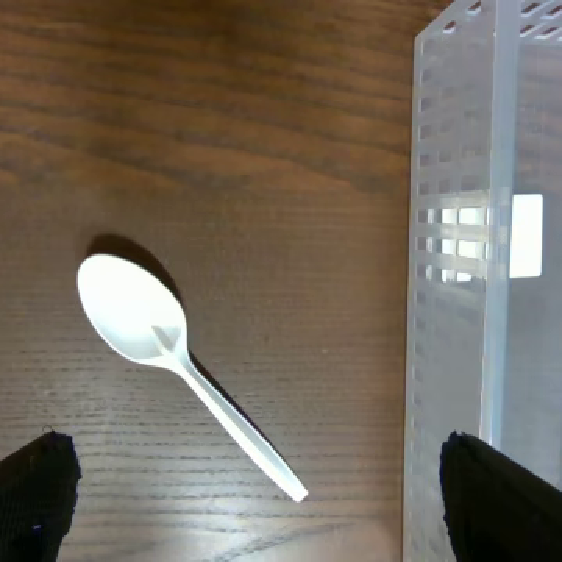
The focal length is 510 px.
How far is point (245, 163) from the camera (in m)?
0.249
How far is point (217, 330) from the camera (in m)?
0.257
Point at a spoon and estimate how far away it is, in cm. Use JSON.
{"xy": [133, 309], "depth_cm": 23.9}
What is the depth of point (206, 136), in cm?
24.4
